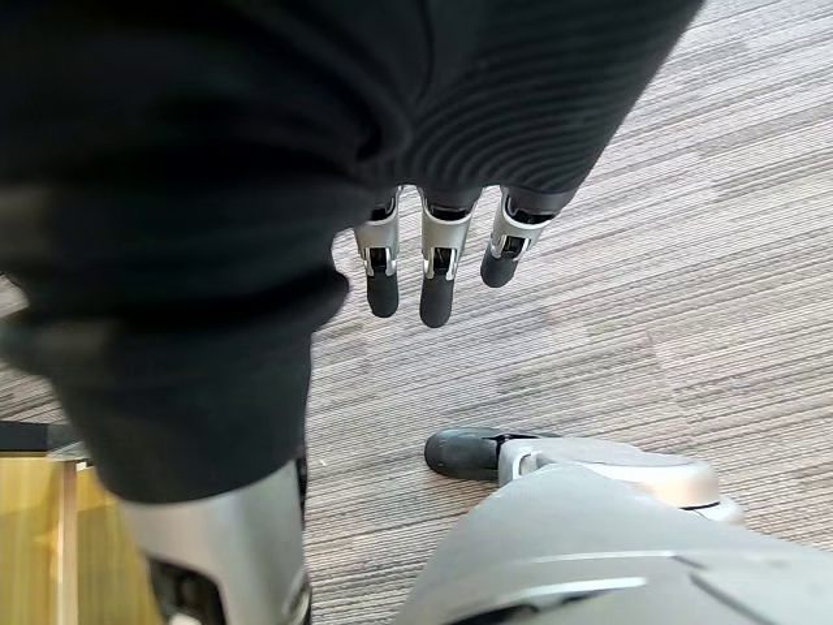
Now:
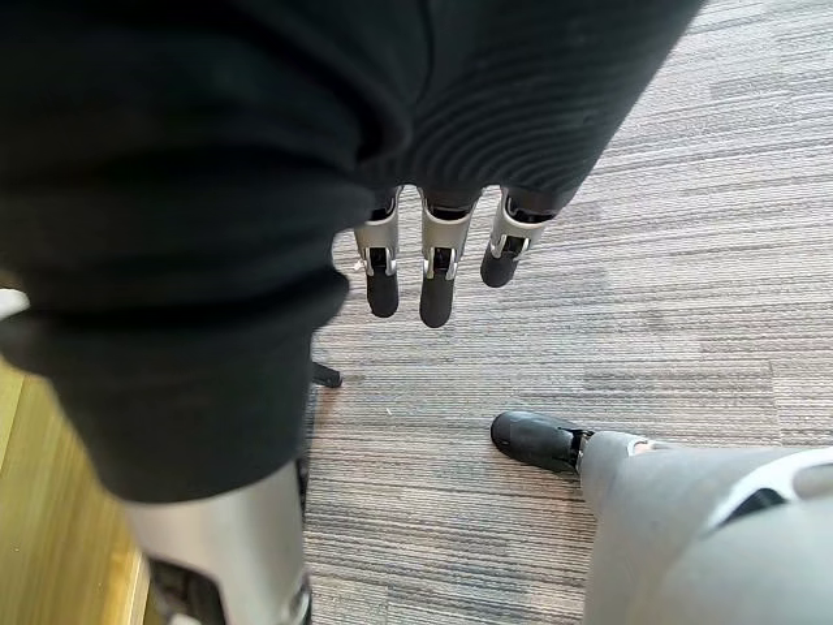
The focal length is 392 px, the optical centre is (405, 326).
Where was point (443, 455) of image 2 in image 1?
[386, 492]
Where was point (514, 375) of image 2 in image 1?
[435, 396]
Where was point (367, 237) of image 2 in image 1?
on the gripper
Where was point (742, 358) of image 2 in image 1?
[624, 334]
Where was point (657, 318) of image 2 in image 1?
[545, 314]
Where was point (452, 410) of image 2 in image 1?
[384, 445]
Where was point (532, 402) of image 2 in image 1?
[457, 418]
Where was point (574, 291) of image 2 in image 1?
[471, 304]
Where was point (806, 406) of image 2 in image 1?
[688, 364]
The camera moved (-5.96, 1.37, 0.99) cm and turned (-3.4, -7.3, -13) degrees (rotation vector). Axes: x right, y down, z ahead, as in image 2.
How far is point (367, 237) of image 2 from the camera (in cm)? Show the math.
Match in image 1: it moves with the camera, so can't triangulate
Estimated depth: about 13.0 cm
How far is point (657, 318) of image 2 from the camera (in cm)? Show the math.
Match in image 1: (545, 314)
Lens distortion: small
Without the rotation = (545, 314) rotated by (3.4, 7.3, 13) degrees = (606, 329)
Parallax in x = 606 - 657 = -51 px
Pixels from centre = 606 - 405 = 201 px
Depth = (focal length * move right - pixels from centre * move ahead) / parallax = (392 * (-5.96) - 201 * 0.99) / (-51) = (-2336.32 - 198.99) / (-51) = -2535.31 / (-51) = 49.7 cm
